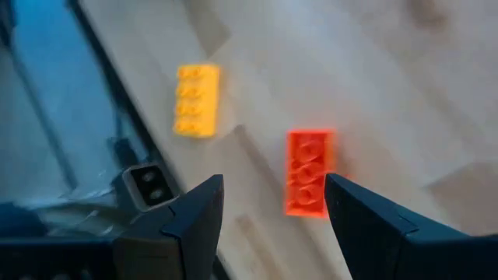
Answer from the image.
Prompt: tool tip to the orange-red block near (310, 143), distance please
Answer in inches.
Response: Estimated at 3.1 inches.

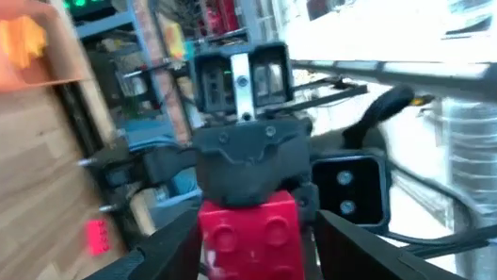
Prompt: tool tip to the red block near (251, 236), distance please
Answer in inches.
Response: Estimated at 0.4 inches.

